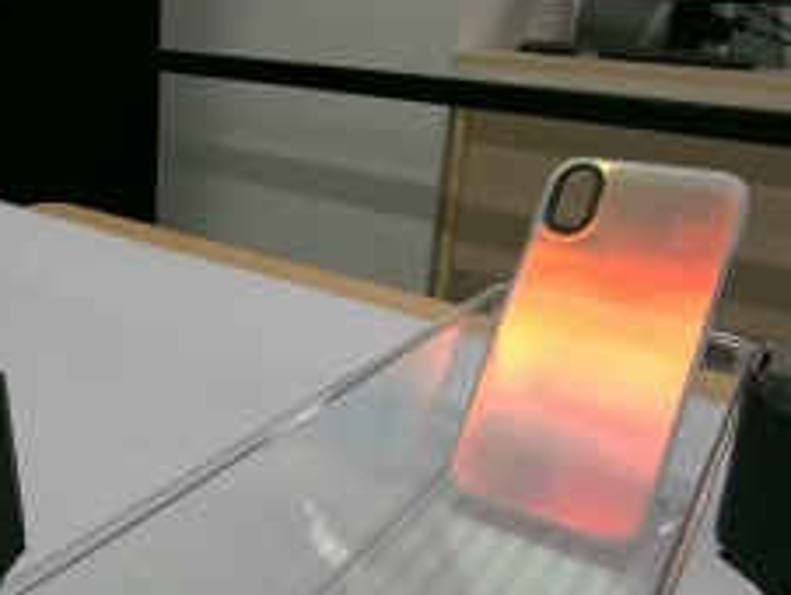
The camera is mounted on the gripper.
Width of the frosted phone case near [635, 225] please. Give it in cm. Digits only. 6.7
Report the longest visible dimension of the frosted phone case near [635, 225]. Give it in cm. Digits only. 14.3
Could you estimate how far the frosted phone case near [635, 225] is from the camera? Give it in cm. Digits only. 29.0
